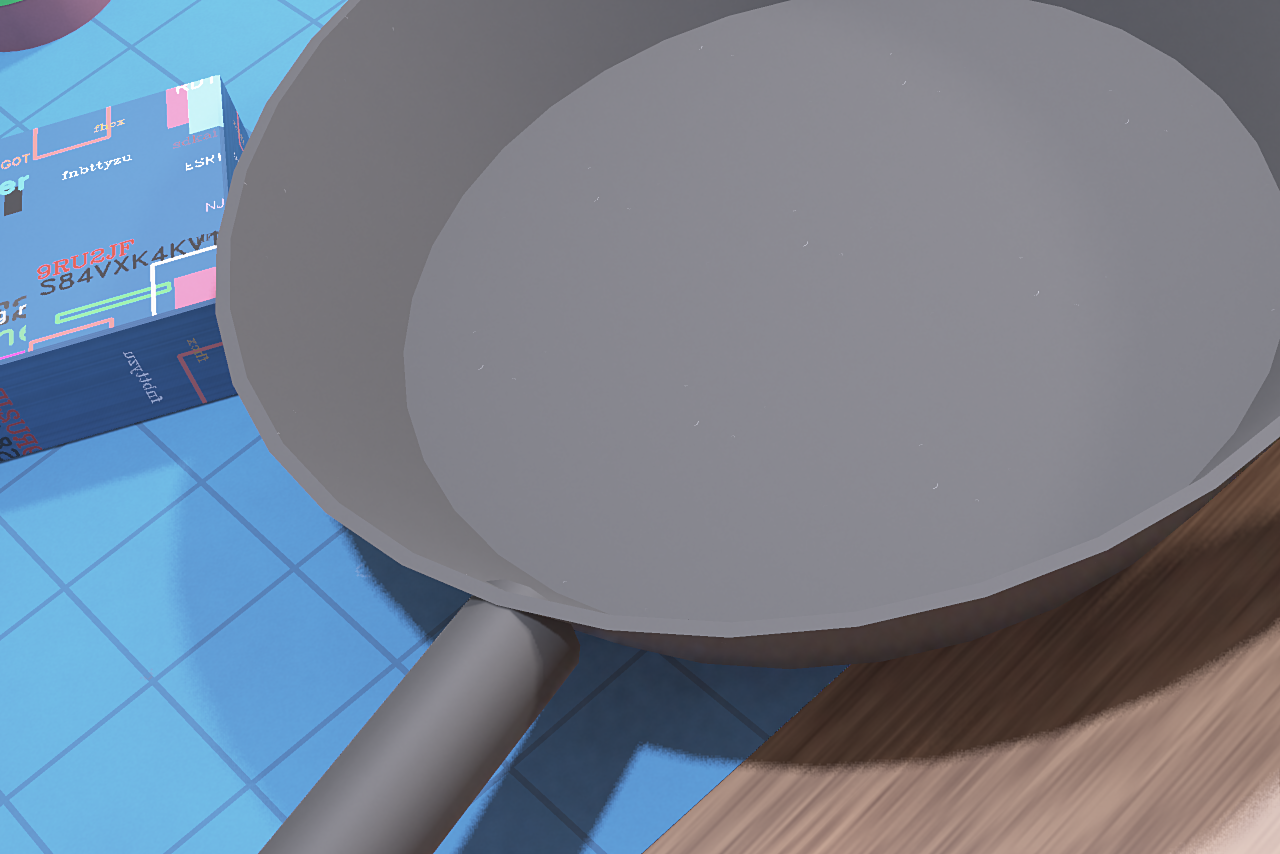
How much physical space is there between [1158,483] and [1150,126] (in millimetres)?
97

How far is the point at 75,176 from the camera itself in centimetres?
50.4

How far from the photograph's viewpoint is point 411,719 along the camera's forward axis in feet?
1.175

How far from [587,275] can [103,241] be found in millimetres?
106

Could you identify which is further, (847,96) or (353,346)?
(847,96)

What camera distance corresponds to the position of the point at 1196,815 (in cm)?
37.2

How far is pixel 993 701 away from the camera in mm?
395

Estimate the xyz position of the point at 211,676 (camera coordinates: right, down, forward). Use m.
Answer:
(-0.084, 0.049, 0.438)

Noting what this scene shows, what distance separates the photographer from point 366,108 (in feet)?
1.620

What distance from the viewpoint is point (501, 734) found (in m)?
0.365

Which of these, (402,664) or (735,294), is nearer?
(402,664)

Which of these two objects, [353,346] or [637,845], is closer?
[637,845]

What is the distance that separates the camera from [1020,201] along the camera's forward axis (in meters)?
0.468

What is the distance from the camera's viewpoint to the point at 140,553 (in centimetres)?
46.3

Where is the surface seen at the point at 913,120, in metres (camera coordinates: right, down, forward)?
(0.060, -0.068, 0.491)

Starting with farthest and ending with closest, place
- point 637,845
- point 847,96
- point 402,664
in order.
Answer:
point 847,96
point 402,664
point 637,845

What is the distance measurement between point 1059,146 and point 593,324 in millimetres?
107

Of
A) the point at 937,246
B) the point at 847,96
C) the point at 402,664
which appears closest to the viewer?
the point at 402,664

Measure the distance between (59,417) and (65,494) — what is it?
17mm

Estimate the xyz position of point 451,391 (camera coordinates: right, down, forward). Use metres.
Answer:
(-0.040, -0.007, 0.468)

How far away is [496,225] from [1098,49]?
0.139 metres

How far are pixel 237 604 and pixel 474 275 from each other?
9.2cm

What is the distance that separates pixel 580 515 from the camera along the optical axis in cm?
43.8
